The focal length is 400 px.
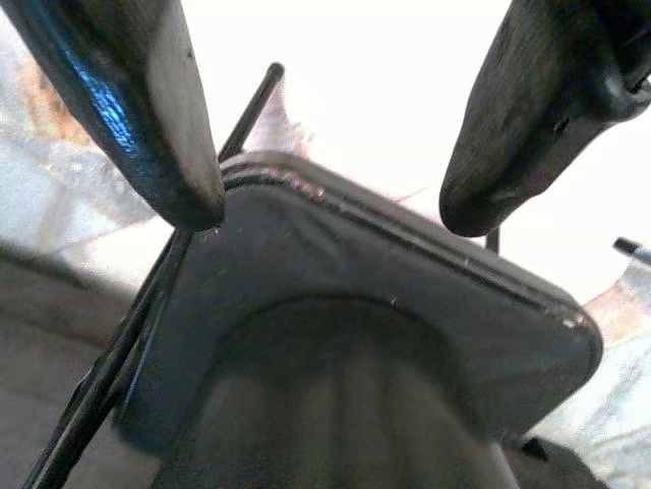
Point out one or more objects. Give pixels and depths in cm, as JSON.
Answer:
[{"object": "chair seat", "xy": [406, 306], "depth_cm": 31.2}]

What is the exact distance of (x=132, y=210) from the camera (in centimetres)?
71.9

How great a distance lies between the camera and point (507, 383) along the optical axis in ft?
1.141

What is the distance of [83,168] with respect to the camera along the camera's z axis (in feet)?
2.253

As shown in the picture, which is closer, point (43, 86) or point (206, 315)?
point (206, 315)

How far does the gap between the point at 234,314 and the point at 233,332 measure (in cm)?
1.5

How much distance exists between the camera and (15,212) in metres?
0.727

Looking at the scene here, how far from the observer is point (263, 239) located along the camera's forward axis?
0.959ft

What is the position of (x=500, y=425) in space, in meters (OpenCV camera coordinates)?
(0.162, 0.165, 0.377)

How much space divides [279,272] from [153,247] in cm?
52.9

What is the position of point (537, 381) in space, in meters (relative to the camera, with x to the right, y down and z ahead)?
(0.180, 0.114, 0.346)

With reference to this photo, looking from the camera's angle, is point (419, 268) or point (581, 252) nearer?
point (419, 268)

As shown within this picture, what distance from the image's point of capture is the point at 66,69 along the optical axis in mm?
58

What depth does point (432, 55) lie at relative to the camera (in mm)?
604

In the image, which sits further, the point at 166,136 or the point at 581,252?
the point at 581,252

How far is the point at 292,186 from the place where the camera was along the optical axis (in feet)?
0.912

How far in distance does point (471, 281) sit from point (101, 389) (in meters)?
0.319

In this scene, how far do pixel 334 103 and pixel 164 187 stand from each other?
1.990 ft
